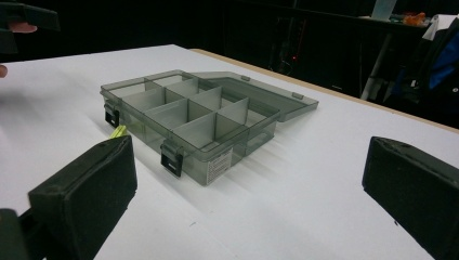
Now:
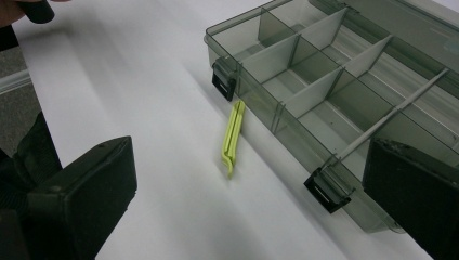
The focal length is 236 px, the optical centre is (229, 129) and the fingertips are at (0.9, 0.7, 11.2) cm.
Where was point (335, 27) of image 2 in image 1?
[194, 88]
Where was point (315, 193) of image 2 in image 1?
[168, 167]
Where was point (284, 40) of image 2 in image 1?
[153, 89]
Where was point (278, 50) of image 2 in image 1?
[151, 94]
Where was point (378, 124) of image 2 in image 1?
[201, 118]
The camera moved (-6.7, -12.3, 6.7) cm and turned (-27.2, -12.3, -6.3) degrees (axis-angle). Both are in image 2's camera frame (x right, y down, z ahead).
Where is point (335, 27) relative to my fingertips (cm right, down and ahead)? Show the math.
Match in image 1: (194, 88)
Lens distortion: small
Without the rotation = (194, 88) rotated by (27.2, 12.3, 6.3) degrees = (257, -50)
Disparity in x = 257 − 335 = -78 px
Pixels from centre = 257 − 229 = 28 px
Depth = (focal length × move right − pixels from centre × move ahead) / disparity = (236 × (-6.7) − 28 × 6.7) / (-78) = (-1581.2 − 187.6) / (-78) = -1768.8 / (-78) = 22.7 cm
Right of the camera = (x − centre x) × depth / focal length = (335 − 229) × 22.7 / 236 = 10.2 cm
Down from the camera = (y − centre y) × depth / focal length = (27 − 129) × 22.7 / 236 = -9.8 cm
From the fingertips = (right, down, depth) − fingertips = (10.2, -9.8, 22.7) − (0.9, 0.7, 11.2) = (9.3, -10.5, 11.5) cm
Between the fingers? no
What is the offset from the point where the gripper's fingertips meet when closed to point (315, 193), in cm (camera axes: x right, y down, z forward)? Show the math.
Match in image 1: (168, 167)
Lens distortion: small
Without the rotation = (168, 167) rotated by (27.2, 12.3, 6.3) degrees = (222, 48)
Disparity in y = 48 − 193 = -145 px
Pixels from centre = 48 − 129 = -81 px
Depth = (focal length × move down − pixels from centre × move ahead) / disparity = (236 × (-12.3) − (-81) × 6.7) / (-145) = (-2902.8 − (-542.7)) / (-145) = -2360.1 / (-145) = 16.3 cm
Right of the camera = (x − centre x) × depth / focal length = (315 − 229) × 16.3 / 236 = 5.9 cm
Down from the camera = (y − centre y) × depth / focal length = (193 − 129) × 16.3 / 236 = 4.4 cm
From the fingertips = (right, down, depth) − fingertips = (5.9, 4.4, 16.3) − (0.9, 0.7, 11.2) = (5.0, 3.7, 5.1) cm
Between the fingers? no
